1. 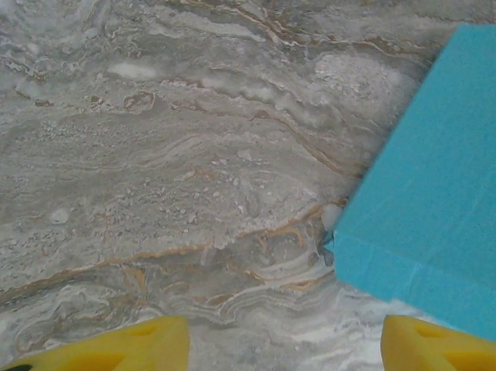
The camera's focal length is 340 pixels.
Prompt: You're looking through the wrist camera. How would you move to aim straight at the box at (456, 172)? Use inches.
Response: right by 3.9, up by 0.3

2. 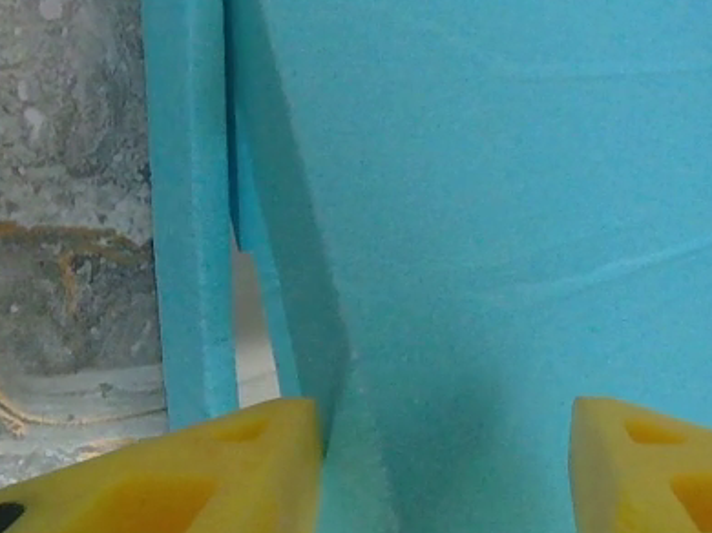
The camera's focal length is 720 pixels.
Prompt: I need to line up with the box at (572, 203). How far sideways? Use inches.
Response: right by 0.8

